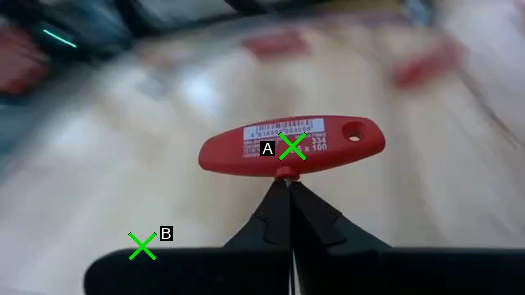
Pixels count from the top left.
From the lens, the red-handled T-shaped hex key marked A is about ten centimetres away.
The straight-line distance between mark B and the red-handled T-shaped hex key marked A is fifteen centimetres.
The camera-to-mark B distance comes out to nineteen centimetres.
